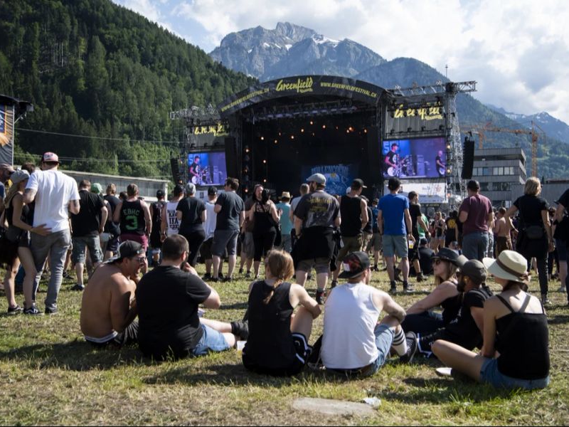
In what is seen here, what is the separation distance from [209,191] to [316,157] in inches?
821

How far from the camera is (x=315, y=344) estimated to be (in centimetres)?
411

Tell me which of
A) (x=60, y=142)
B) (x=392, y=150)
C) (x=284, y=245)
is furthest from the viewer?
(x=60, y=142)

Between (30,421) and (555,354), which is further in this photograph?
(555,354)

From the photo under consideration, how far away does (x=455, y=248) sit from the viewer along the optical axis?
11026 mm

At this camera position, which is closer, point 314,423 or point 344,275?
point 314,423

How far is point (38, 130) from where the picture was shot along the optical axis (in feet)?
227

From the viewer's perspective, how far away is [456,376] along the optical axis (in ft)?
12.2

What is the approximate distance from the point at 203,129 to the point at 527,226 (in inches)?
948

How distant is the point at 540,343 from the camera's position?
10.9ft

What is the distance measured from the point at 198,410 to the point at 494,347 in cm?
197

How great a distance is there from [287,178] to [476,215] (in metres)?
23.6

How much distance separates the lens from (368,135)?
24.2 m

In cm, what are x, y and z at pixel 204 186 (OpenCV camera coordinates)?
(-437, -146, 2870)

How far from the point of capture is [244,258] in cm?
1075

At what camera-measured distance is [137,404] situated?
10.1ft

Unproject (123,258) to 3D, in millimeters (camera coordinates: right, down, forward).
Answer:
(-1372, 384, 4484)

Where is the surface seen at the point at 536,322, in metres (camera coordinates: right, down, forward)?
(1.61, 0.70, 3.31)

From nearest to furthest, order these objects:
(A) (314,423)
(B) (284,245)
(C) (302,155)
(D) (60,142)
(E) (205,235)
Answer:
1. (A) (314,423)
2. (E) (205,235)
3. (B) (284,245)
4. (C) (302,155)
5. (D) (60,142)

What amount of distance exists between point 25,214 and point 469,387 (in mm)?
5414

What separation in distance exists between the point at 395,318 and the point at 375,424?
1473mm

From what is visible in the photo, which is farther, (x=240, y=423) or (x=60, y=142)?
(x=60, y=142)

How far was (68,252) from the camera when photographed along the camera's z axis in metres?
9.77
